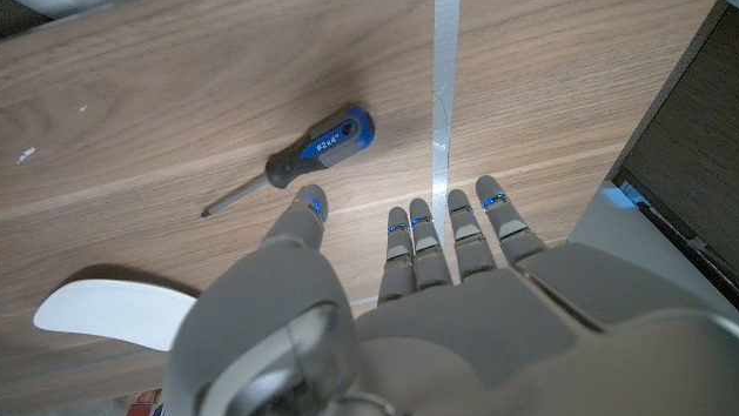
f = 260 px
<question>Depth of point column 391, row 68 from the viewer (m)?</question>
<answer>About 0.219 meters.</answer>
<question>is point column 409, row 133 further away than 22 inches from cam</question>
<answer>Nope</answer>
